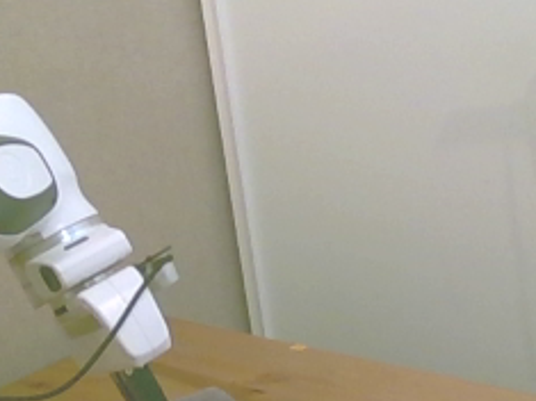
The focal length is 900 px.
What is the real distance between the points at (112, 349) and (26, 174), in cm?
15.7
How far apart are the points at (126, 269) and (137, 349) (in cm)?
6.5
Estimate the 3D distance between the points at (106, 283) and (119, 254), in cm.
2.7
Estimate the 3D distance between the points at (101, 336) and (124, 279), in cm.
6.4
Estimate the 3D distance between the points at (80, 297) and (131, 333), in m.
0.05
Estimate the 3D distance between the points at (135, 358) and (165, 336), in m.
0.03
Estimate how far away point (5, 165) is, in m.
0.68
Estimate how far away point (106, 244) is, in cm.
71.2
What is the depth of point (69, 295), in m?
0.72
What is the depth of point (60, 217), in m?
0.74
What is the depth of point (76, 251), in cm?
71.6
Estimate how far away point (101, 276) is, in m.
0.71
